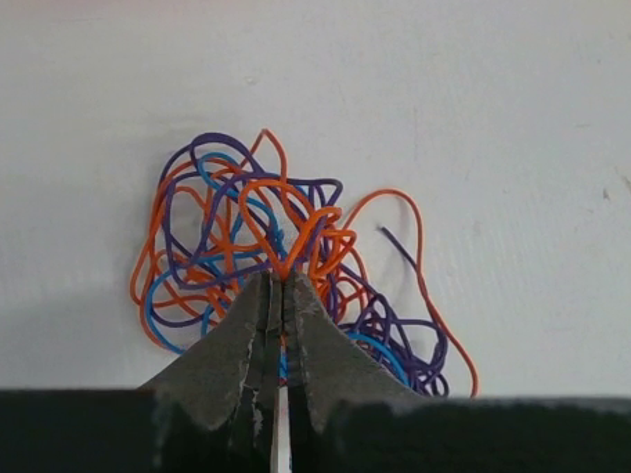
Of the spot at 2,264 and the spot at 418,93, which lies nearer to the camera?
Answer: spot at 2,264
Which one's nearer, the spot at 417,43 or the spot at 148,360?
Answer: spot at 148,360
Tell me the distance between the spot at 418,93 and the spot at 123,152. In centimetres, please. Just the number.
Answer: 13.7
